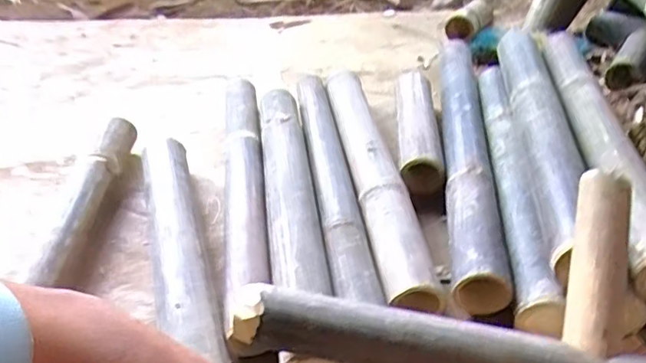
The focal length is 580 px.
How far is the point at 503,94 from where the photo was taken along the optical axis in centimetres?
100.9

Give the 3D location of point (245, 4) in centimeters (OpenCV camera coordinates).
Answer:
(-27.0, -62.2, 202.2)

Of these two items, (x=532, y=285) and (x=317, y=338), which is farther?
(x=532, y=285)

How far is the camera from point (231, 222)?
81.8cm

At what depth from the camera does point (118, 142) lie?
96.1 cm

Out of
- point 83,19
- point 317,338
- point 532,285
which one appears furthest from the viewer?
point 83,19

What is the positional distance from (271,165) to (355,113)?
18.4 centimetres

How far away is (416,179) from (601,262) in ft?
1.161

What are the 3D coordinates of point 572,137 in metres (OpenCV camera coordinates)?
(0.355, -0.063, 0.819)

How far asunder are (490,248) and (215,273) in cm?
36.3

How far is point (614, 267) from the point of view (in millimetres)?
561

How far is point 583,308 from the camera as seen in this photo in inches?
21.66

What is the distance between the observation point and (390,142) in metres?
0.952

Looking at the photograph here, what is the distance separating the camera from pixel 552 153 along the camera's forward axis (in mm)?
762

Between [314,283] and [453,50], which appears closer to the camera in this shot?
[314,283]

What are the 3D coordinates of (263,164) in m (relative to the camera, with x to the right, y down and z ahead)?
(-0.094, -0.027, 0.915)

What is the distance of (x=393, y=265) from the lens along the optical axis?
72.3cm

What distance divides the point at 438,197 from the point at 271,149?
0.274 m

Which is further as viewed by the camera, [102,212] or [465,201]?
[102,212]

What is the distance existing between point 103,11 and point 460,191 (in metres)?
1.138

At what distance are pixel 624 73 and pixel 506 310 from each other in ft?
2.054

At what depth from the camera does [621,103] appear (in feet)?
3.430

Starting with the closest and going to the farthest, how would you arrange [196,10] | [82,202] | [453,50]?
[82,202] < [453,50] < [196,10]
